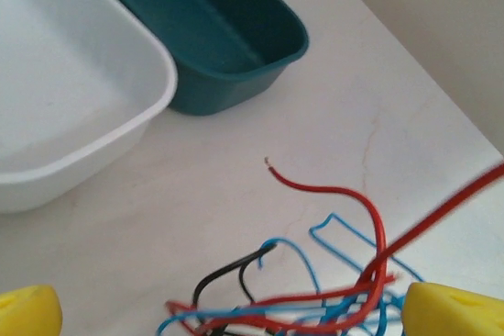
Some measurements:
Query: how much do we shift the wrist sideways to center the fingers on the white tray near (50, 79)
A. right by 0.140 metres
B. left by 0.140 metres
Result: B. left by 0.140 metres
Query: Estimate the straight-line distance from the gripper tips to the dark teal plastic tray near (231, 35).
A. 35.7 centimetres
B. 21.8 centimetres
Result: A. 35.7 centimetres
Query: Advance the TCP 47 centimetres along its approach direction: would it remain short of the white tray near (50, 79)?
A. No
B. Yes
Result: A. No
